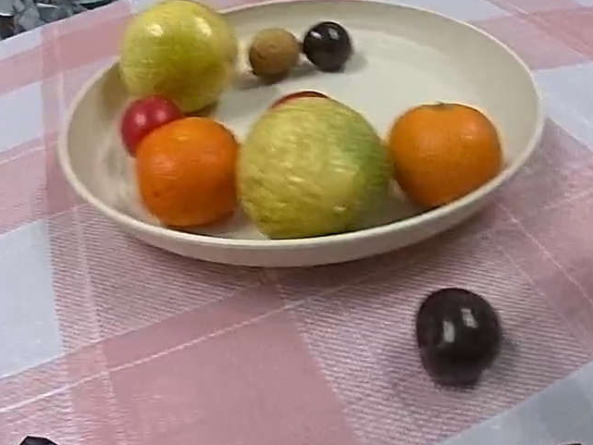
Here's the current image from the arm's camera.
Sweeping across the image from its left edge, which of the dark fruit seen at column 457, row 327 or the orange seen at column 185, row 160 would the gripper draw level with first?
the orange
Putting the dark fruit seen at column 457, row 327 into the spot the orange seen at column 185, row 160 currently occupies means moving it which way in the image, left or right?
left
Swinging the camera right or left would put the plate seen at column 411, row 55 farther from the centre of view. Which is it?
left
